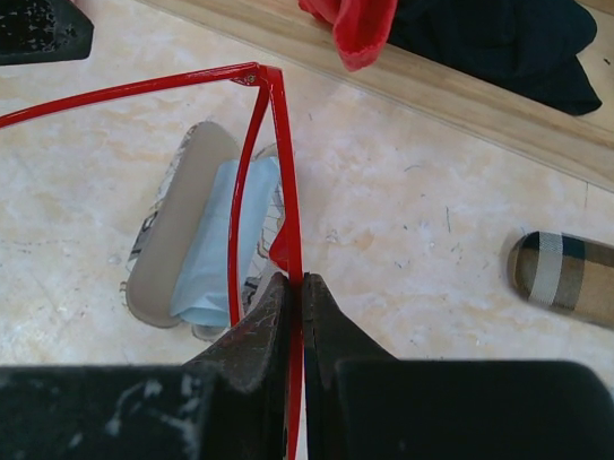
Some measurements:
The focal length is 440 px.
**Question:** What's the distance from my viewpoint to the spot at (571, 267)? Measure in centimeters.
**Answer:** About 32.7 centimeters from the camera.

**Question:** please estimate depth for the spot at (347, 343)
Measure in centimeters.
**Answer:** The depth is 8.8 centimeters.

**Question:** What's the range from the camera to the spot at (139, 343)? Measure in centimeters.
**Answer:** It's about 32.3 centimeters away.

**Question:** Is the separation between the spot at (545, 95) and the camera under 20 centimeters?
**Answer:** No.

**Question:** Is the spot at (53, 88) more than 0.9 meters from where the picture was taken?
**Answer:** No.

